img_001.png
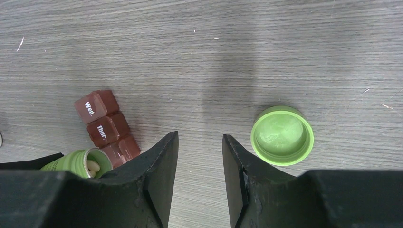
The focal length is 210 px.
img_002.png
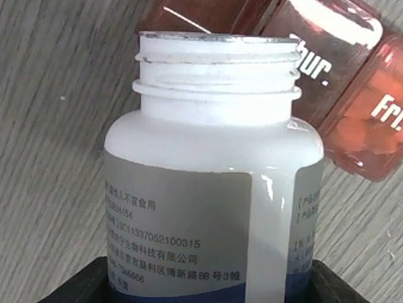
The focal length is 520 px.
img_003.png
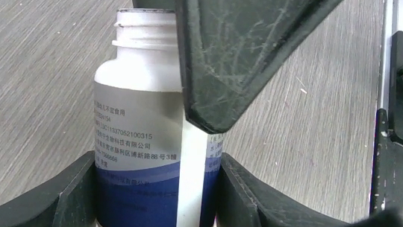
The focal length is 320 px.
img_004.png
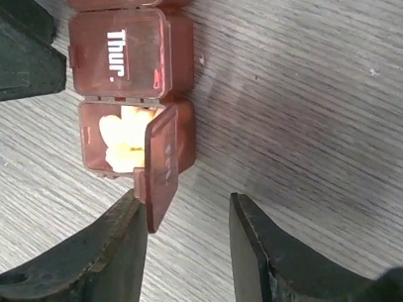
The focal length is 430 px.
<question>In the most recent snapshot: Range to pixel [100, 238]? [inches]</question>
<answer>3.9</answer>
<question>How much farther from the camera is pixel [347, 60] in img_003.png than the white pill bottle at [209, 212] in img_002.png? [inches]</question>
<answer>14.3</answer>
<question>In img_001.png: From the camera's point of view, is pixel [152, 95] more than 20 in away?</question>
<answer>no</answer>
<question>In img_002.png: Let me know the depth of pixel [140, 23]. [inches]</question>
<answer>6.2</answer>
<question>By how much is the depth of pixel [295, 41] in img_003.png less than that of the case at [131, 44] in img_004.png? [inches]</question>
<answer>2.0</answer>
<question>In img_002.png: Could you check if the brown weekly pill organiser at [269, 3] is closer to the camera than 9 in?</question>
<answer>yes</answer>
